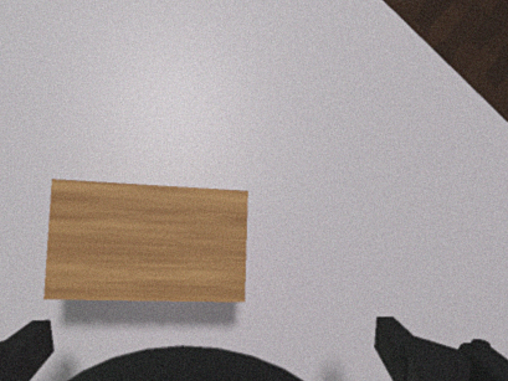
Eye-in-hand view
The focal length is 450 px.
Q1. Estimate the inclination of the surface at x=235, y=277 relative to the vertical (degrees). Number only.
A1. 90

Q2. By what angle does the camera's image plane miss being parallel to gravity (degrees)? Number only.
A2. 76

